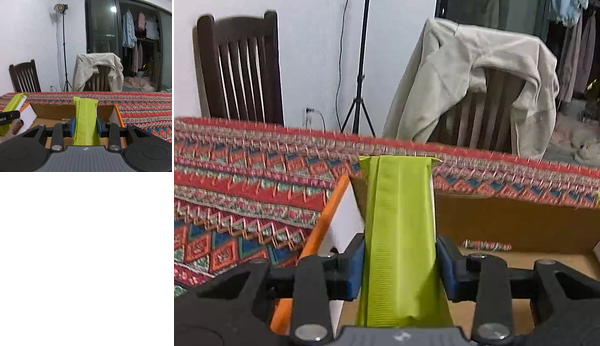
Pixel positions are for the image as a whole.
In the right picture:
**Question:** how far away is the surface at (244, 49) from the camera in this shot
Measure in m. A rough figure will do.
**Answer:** 0.81 meters

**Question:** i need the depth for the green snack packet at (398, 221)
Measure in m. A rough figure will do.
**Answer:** 0.15 meters

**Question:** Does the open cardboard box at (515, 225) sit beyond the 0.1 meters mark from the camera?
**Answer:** yep

